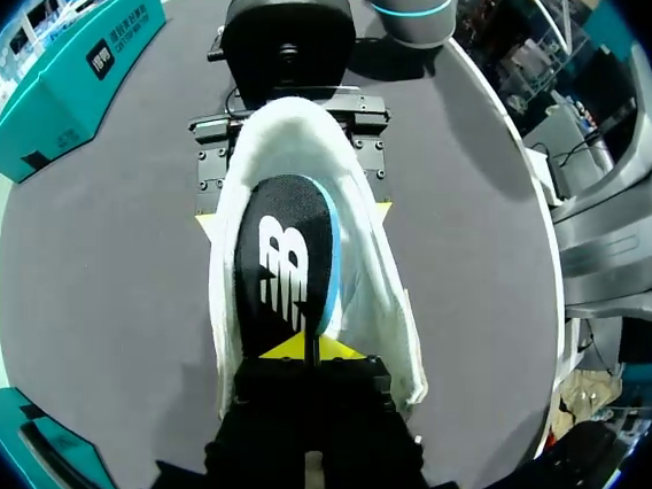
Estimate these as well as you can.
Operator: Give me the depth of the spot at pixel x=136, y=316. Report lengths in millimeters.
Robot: approximately 157 mm
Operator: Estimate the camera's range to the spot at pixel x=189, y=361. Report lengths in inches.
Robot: approximately 6.2 in
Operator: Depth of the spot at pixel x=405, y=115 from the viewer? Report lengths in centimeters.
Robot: approximately 23.8 cm
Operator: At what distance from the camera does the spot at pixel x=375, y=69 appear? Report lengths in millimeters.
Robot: approximately 256 mm
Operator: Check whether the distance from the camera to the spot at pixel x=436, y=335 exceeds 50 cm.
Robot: no
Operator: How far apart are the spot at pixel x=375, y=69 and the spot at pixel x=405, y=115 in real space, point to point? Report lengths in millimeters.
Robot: approximately 89 mm
